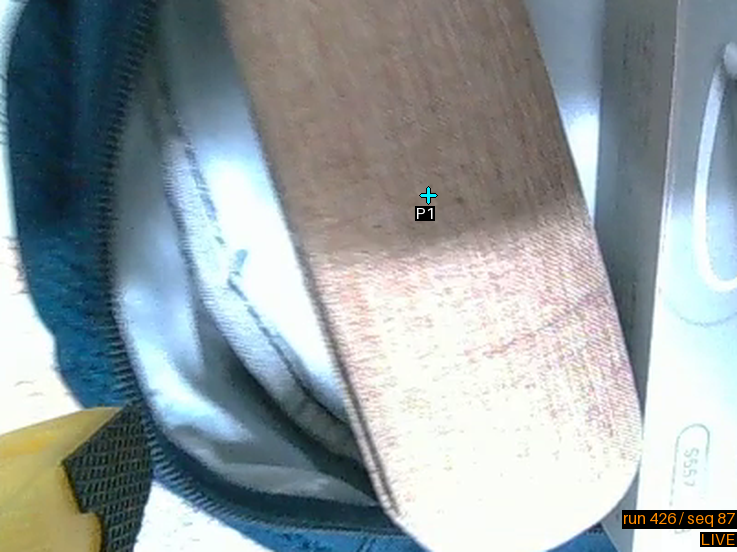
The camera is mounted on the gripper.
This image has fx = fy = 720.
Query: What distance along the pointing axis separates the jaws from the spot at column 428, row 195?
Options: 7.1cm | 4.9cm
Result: 4.9cm
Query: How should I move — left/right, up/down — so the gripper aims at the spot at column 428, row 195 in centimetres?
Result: Left by 0.3cm, up by 1.1cm.
